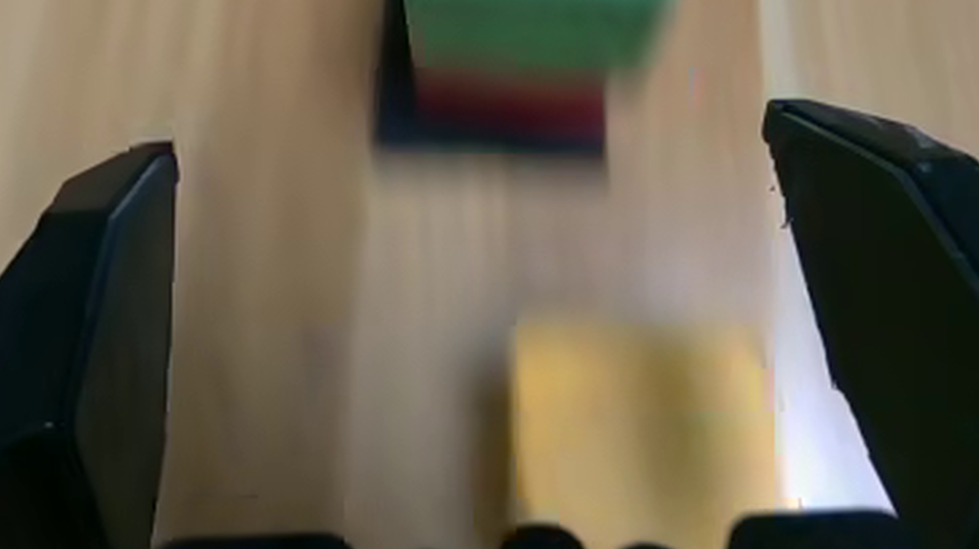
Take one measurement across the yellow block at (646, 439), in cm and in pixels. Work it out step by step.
Physical size: about 4.1 cm
Edge pixels: (505, 434), (776, 445)
Size in pixels = sqrt((776 - 505)^2 + (445 - 434)^2) = 271 px
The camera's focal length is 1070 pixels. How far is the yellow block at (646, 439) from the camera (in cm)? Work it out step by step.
Depth = focal length * physical size / size in pixels = 1070 * 4.1 / 271 = 16.2 cm
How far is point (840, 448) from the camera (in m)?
0.198
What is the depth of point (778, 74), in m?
0.229
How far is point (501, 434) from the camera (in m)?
0.204
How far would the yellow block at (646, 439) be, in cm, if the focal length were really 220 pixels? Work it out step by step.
Depth = focal length * physical size / size in pixels = 220 * 4.1 / 271 = 3.3 cm
